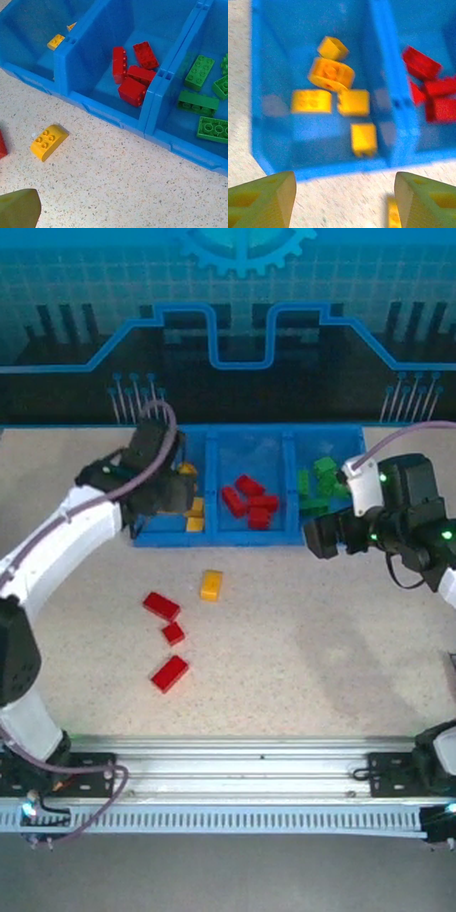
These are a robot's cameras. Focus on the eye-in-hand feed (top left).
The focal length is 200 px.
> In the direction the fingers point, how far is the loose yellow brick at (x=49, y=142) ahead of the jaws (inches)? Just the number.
8.7
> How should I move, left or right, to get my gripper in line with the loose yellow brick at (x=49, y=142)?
left
